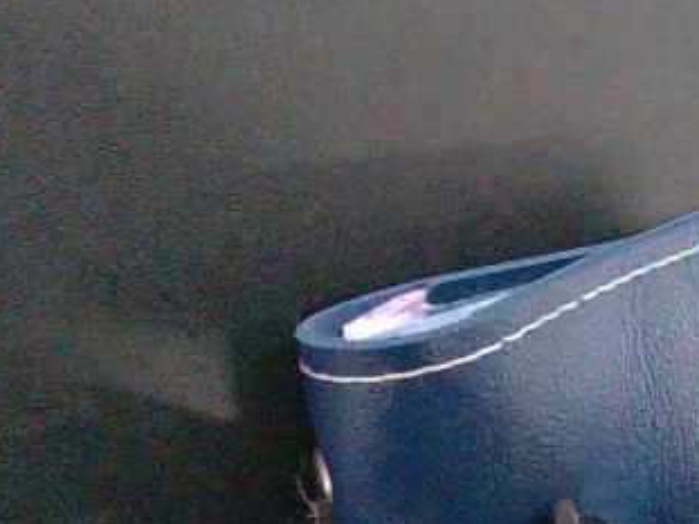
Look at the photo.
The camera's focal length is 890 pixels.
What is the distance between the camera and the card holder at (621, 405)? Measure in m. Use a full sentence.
Judging by eye, the card holder at (621, 405) is 0.090 m from the camera.

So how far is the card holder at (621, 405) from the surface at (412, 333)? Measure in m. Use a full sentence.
The distance of the card holder at (621, 405) from the surface at (412, 333) is about 0.027 m.

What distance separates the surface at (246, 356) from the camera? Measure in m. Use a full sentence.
The distance between the lens and the surface at (246, 356) is 0.090 m.

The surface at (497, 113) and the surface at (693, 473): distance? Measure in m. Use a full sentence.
A string stretched from the surface at (497, 113) to the surface at (693, 473) would measure 0.048 m.

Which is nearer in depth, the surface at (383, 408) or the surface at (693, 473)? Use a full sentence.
Looking at the surface at (383, 408) and the surface at (693, 473), the camera sits closer to the surface at (383, 408).

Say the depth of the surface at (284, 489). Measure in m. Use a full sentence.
From the lens, the surface at (284, 489) is about 0.095 m away.

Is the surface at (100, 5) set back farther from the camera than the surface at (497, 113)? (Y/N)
N

